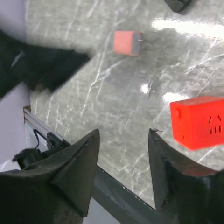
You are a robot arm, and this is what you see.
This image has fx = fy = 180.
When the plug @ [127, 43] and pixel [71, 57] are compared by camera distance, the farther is the plug @ [127, 43].
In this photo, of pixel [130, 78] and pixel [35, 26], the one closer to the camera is pixel [130, 78].
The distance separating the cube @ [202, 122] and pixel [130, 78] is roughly 7.3 inches.
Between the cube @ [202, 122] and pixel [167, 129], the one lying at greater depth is pixel [167, 129].
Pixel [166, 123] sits 13.0 inches from the camera.
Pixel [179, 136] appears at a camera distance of 9.8 inches.
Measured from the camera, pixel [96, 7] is 15.2 inches away.
